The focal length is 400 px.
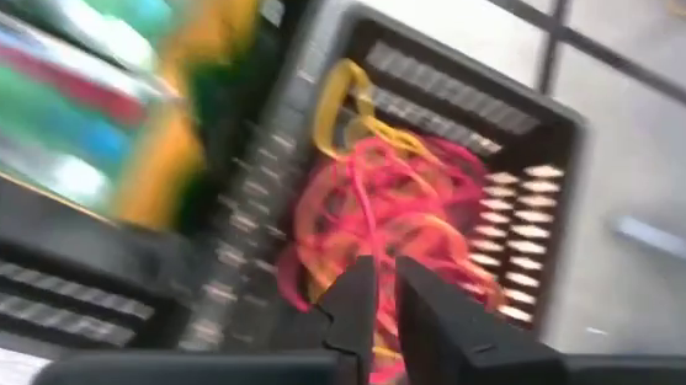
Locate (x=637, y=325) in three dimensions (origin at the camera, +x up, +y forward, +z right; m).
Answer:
(-0.471, 1.358, 1.043)

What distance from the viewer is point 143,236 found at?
0.518 feet

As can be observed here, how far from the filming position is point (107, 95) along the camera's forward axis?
7.5 centimetres

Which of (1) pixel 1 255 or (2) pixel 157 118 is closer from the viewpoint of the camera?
(2) pixel 157 118

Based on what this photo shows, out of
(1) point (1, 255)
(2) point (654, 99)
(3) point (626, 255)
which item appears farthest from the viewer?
(2) point (654, 99)

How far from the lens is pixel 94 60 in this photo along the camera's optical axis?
75 mm

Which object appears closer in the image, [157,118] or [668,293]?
[157,118]

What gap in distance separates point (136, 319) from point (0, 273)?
0.045m

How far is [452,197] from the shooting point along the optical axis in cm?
19.0

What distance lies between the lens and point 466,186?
0.194 metres

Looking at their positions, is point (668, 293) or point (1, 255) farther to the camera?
point (668, 293)

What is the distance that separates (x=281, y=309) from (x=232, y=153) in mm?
69

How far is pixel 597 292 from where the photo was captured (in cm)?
133.8

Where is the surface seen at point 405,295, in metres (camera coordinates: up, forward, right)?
(-0.024, 0.090, 0.014)

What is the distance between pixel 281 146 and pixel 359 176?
5.7cm

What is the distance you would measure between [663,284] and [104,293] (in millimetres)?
1828

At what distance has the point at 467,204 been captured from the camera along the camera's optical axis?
193 mm

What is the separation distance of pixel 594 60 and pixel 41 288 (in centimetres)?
180.9

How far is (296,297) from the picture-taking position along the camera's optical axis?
0.550 feet

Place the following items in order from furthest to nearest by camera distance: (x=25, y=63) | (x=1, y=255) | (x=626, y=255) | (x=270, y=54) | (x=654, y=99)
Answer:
(x=654, y=99) → (x=626, y=255) → (x=270, y=54) → (x=1, y=255) → (x=25, y=63)

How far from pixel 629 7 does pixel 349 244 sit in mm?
1995

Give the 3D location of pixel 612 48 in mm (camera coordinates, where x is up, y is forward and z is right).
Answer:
(563, 1533, 1054)

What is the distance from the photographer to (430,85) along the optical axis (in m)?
0.164
